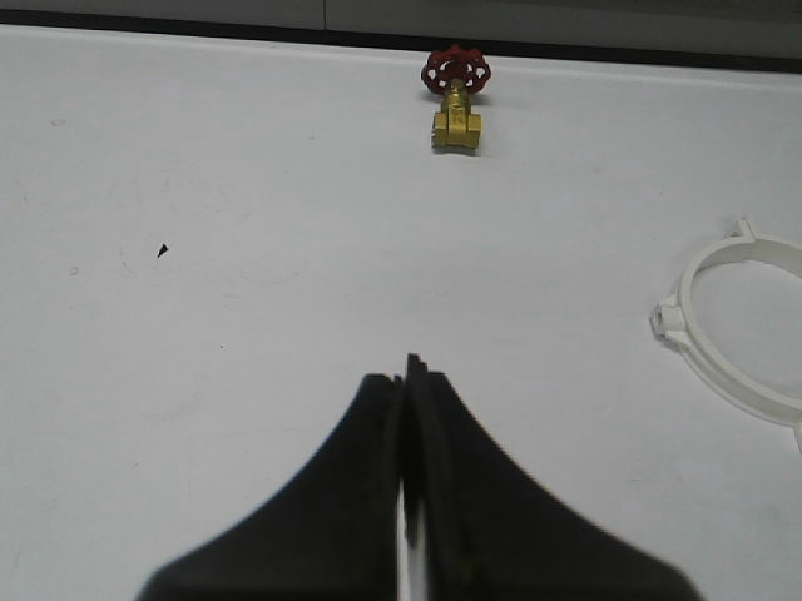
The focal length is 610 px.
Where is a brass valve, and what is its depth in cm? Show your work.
Position in the image: (455, 74)
Edges: (452, 146), (456, 45)
Apparent span = sqrt((456 - 452)^2 + (146 - 45)^2) = 101 px
Physical span ≈ 7.7 cm
Depth = focal length * physical span / apparent span = 610 * 7.7 / 101 = 46.5 cm
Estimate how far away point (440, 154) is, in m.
0.461
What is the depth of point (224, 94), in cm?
48.8
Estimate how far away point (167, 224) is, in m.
0.404
